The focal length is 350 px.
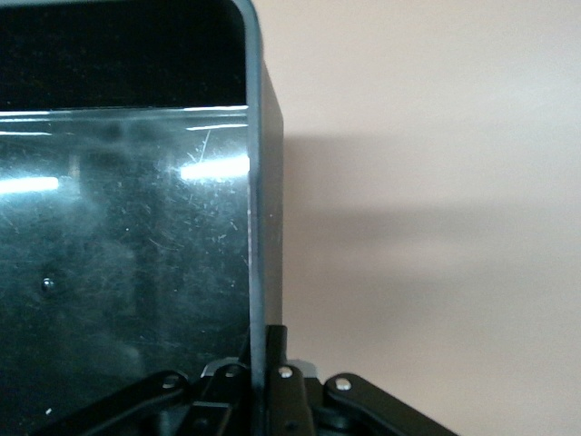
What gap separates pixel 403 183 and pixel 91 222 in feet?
0.79

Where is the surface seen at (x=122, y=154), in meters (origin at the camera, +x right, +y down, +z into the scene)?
(-0.107, -0.040, 0.218)

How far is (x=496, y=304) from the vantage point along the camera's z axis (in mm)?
321

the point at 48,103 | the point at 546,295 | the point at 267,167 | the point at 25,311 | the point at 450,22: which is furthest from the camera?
the point at 546,295

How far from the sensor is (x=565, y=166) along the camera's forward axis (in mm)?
303

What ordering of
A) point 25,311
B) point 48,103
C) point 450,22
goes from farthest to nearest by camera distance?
point 450,22 > point 25,311 > point 48,103

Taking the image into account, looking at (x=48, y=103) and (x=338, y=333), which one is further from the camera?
(x=338, y=333)

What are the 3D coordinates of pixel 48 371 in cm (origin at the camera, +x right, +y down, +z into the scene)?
(-16.2, 10.0, 23.0)

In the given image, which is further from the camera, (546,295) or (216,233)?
(546,295)

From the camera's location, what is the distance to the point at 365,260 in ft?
1.03

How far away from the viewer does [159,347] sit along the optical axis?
226 mm

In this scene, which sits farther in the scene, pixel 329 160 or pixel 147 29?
pixel 329 160

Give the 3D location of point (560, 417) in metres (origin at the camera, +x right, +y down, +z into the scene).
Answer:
(0.258, 0.191, 0.337)

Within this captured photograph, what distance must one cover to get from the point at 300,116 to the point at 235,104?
98 millimetres

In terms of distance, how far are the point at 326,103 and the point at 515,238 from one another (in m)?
0.21

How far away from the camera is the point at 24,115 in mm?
220

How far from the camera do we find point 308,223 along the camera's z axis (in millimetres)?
310

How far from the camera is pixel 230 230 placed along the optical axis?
0.22 meters

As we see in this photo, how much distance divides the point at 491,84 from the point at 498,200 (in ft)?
0.32

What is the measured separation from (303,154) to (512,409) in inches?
12.40

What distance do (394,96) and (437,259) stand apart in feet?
0.48

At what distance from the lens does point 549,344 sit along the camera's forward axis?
0.33m

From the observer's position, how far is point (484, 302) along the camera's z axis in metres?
0.32
